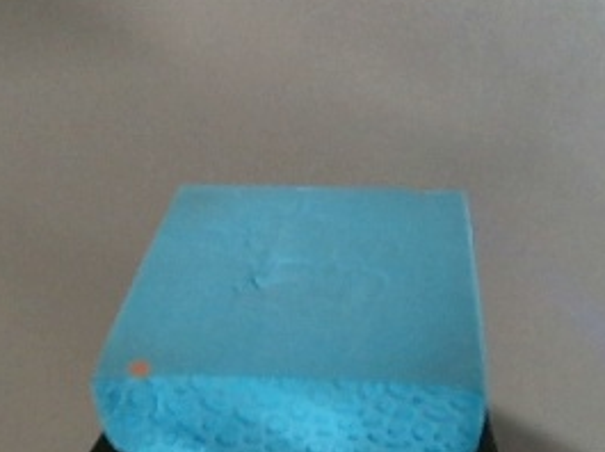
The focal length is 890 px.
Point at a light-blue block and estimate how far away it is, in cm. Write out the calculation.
Position in the image: (288, 386)
Endpoints: (103, 420), (479, 427)
Size in pixels = sqrt((479 - 103)^2 + (427 - 420)^2) = 376 px
Actual size: about 5.4 cm
Distance from the camera = focal length * actual size / size in pixels = 890 * 5.4 / 376 = 12.8 cm
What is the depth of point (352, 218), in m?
0.159
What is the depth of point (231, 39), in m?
0.343
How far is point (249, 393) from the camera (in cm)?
12.5
